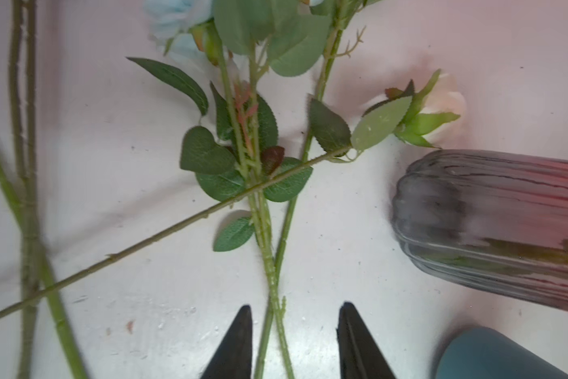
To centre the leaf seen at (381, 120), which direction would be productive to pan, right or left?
Right
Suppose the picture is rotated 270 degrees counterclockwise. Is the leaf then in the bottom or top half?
Bottom
